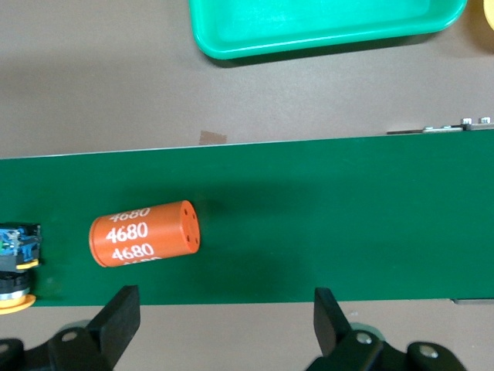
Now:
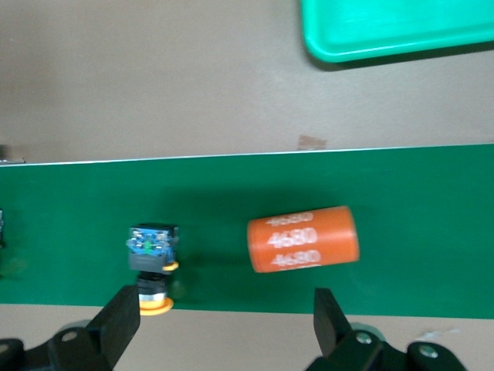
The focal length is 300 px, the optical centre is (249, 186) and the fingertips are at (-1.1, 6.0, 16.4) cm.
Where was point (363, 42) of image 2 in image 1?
[254, 40]
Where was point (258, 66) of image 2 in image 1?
[156, 62]
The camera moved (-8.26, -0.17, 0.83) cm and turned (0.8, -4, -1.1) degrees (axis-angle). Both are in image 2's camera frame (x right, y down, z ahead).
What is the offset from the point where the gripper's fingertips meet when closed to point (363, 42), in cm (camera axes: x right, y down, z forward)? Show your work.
Same point in image 1: (254, 40)
Lens distortion: small
Corrected for the turn = (254, 40) rotated by (-0.8, 4, 1.1) degrees = (278, 45)
Shift in x = 278 − 363 = -85 px
Pixels from centre = 278 − 249 = 29 px
Depth = (focal length × move right − pixels from centre × move ahead) / shift = (300 × (-8.26) − 29 × 0.83) / (-85) = (-2478 − 24.07) / (-85) = -2502.07 / (-85) = 29.4 cm
Right of the camera ≈ 11.3 cm
Down from the camera ≈ -14.3 cm
From the fingertips = (right, down, depth) − fingertips = (11.3, -14.3, 29.4) − (-1.1, 6.0, 16.4) = (12.4, -20.3, 13.0) cm
Would the fingertips close on that exact spot? no
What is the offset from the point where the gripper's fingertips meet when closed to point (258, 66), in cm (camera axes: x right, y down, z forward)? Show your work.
Same point in image 1: (156, 62)
Lens distortion: small
Corrected for the turn = (156, 62) rotated by (-0.8, 4, 1.1) degrees = (181, 68)
Shift in x = 181 − 258 = -77 px
Pixels from centre = 181 − 249 = -68 px
Depth = (focal length × move right − pixels from centre × move ahead) / shift = (300 × (-8.26) − (-68) × 0.83) / (-77) = (-2478 − (-56.44)) / (-77) = -2421.56 / (-77) = 31.4 cm
Right of the camera ≈ 1.0 cm
Down from the camera ≈ -12.7 cm
From the fingertips = (right, down, depth) − fingertips = (1.0, -12.7, 31.4) − (-1.1, 6.0, 16.4) = (2.1, -18.7, 15.0) cm
Would the fingertips close on that exact spot? no
